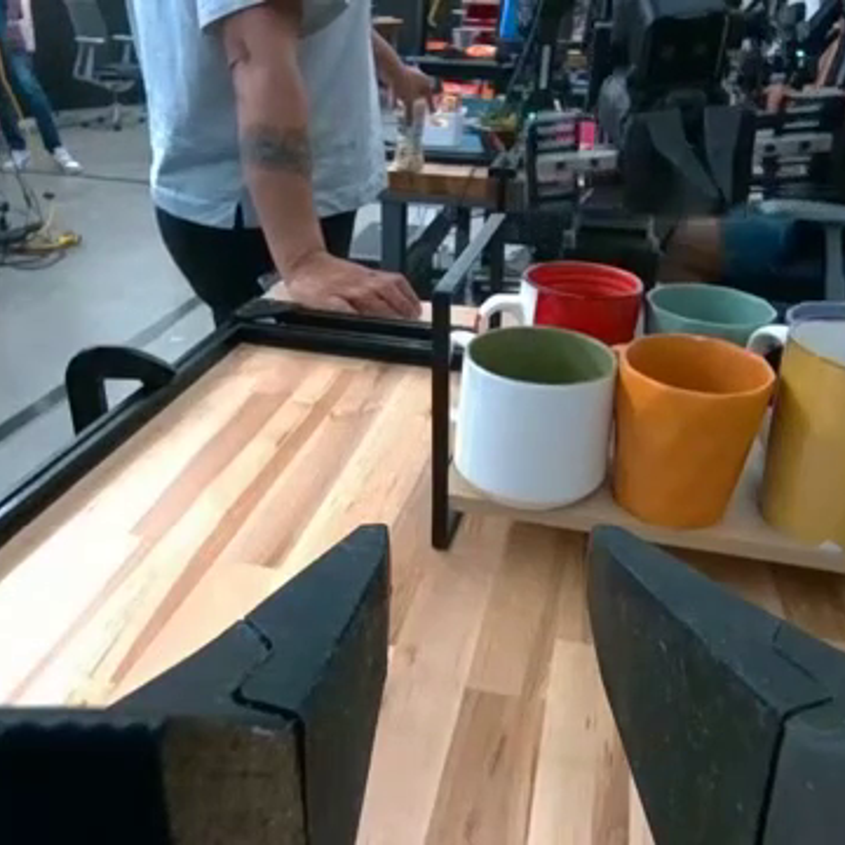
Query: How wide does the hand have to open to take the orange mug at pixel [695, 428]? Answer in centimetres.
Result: 8.0 cm
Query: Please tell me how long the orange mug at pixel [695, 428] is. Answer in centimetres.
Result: 12.2 cm
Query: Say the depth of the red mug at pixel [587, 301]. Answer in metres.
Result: 0.524 m
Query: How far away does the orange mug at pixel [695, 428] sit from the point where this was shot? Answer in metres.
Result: 0.425 m
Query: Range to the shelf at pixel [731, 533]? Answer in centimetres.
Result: 46.8 cm
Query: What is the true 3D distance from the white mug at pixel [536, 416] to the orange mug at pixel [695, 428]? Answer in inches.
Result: 3.5 in
